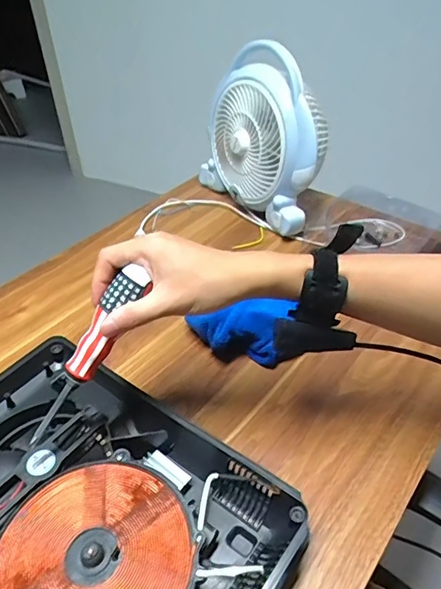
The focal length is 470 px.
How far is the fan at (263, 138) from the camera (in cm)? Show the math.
Endpoints: (288, 50), (242, 206)
Real span: about 27.3 cm
Span in the image = sqrt((288 - 242)^2 + (206 - 50)^2) = 163 px
Depth = focal length * real span / span in the image = 470 * 27.3 / 163 = 78.7 cm
